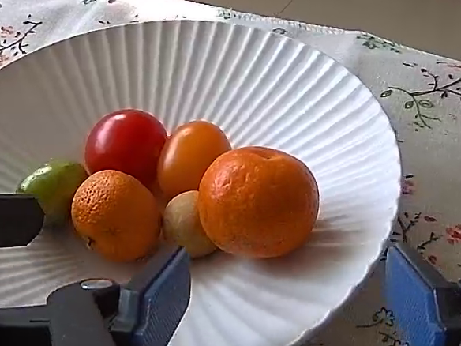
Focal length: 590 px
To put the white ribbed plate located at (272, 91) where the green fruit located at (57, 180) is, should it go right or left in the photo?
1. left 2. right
1
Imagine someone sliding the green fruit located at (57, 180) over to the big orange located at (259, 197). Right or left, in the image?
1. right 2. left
1
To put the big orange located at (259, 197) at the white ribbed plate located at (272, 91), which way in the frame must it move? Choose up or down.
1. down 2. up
2
